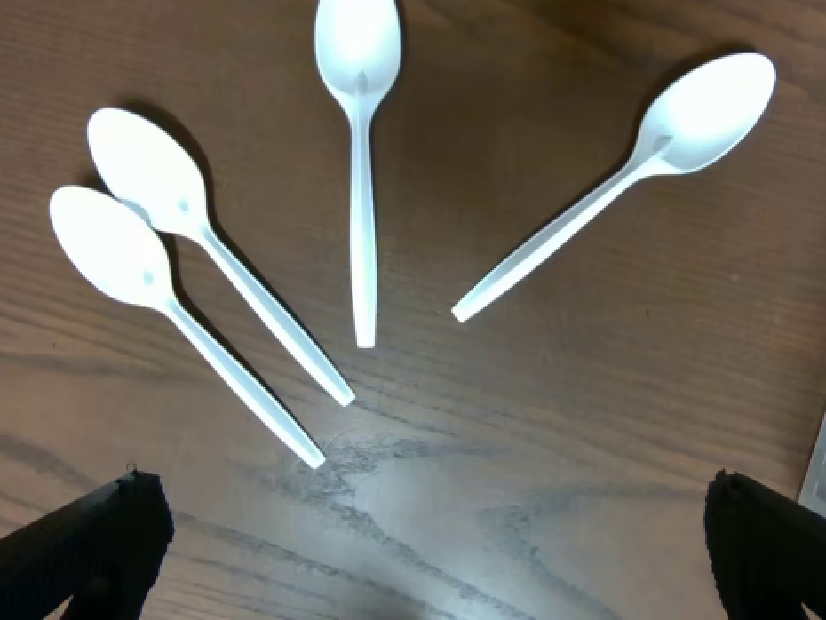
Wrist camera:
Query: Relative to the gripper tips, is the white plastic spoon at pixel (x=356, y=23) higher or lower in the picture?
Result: Higher.
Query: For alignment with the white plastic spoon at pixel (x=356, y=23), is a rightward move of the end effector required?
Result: Nope.
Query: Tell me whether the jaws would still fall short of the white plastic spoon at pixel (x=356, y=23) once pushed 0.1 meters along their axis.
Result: Yep.
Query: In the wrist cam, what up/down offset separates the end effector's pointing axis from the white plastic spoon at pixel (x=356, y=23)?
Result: Up: 0.071 meters.
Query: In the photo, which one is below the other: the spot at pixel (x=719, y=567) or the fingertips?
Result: The spot at pixel (x=719, y=567).
